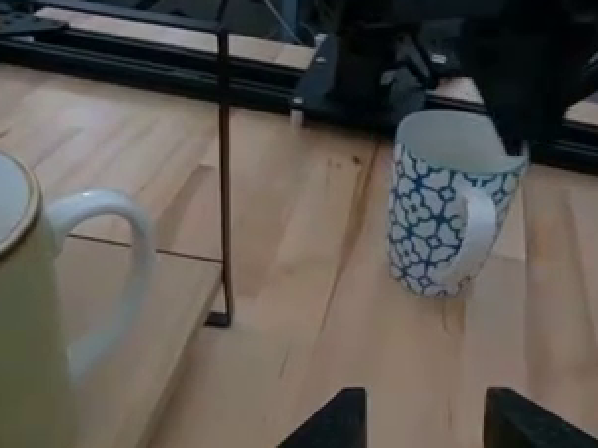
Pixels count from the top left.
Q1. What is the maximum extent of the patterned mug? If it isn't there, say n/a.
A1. Roughly 127 mm

